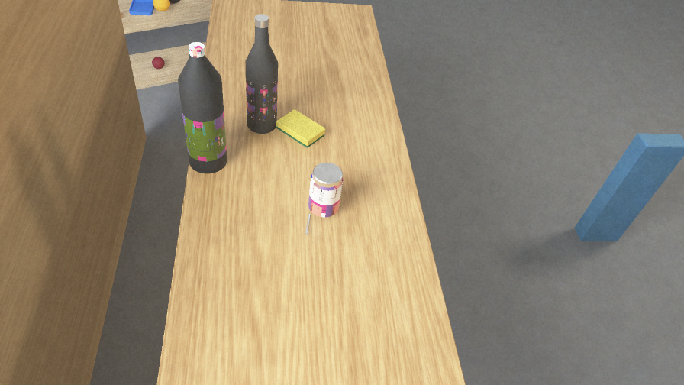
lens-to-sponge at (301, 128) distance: 136 cm
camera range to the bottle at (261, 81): 125 cm
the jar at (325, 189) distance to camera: 113 cm
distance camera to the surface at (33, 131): 116 cm
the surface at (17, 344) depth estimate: 109 cm
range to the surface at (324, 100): 149 cm
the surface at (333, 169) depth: 115 cm
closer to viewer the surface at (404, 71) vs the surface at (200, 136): the surface at (200, 136)
